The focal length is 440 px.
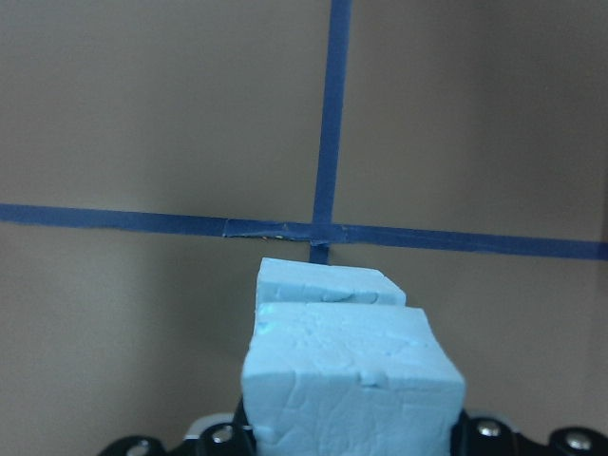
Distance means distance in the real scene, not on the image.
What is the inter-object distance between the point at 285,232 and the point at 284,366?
0.119m

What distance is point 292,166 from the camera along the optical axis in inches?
8.99

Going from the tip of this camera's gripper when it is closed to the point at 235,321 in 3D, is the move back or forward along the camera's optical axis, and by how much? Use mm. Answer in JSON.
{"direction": "forward", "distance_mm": 73}

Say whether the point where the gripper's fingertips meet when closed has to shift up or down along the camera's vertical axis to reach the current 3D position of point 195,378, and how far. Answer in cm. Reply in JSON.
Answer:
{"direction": "down", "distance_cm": 2.2}

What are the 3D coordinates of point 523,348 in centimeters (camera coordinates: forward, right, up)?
(24.0, 11.9, -6.5)

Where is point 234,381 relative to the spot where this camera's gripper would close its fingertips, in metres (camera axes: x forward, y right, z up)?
(0.075, -0.051, -0.023)

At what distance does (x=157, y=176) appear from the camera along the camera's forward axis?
0.226 metres

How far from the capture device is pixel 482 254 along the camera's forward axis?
23.6 cm

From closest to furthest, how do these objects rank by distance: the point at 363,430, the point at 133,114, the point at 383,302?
1. the point at 363,430
2. the point at 383,302
3. the point at 133,114

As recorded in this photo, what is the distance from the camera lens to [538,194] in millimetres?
234

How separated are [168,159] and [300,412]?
0.509 ft

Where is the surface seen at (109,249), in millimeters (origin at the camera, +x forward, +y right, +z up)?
(228, -102, -10)

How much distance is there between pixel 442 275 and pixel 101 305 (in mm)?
180

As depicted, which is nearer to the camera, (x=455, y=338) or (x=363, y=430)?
(x=363, y=430)

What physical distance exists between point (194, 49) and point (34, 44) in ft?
0.260

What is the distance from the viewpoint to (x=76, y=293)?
8.99 inches

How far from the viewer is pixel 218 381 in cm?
23.5

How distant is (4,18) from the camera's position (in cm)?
21.8

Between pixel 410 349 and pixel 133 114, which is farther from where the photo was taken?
pixel 133 114

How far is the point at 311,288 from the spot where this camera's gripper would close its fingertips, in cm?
3.9

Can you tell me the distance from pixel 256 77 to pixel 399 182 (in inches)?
3.61

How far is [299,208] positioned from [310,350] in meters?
0.114

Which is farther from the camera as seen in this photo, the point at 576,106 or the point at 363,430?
the point at 576,106

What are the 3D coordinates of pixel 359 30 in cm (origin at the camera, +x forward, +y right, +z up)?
(22.5, 2.7, 10.2)

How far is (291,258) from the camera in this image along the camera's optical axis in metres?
0.232

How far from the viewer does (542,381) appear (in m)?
0.242

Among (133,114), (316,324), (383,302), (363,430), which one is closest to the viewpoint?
(363,430)
